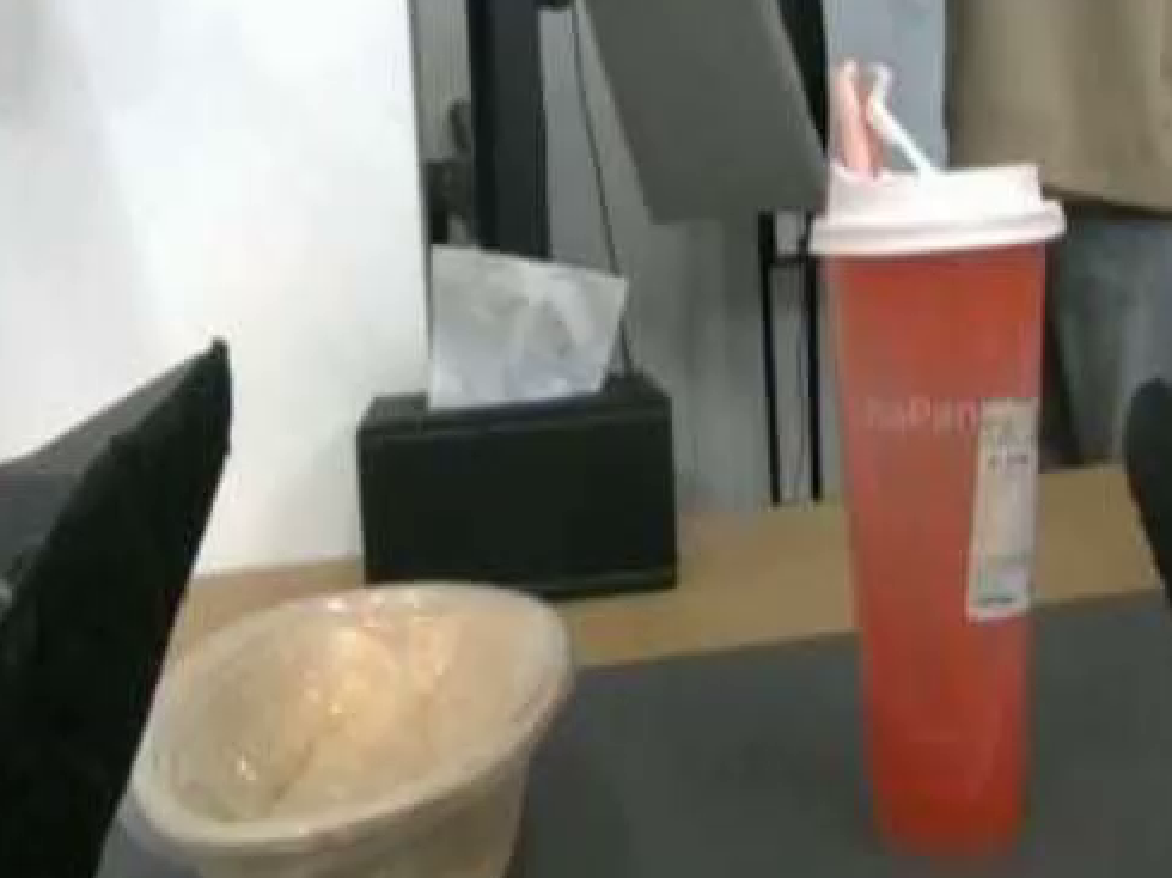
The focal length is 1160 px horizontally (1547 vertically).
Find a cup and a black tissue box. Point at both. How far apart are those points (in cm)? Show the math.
Cup: pixel (934, 252), depth ~ 38.9 cm
Black tissue box: pixel (527, 496), depth ~ 71.5 cm
Gap in the image plane ~ 17.1 cm
Depth gap = 71.5 - 38.9 = 32.6 cm
Total distance = sqrt(gap in the image plane**2 + depth gap**2) = sqrt(17.1**2 + 32.6**2) = 36.8 cm
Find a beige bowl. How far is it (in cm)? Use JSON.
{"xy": [336, 754], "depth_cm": 47.0}
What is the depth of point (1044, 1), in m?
1.245
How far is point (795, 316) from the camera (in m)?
2.859
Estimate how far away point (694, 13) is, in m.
1.835
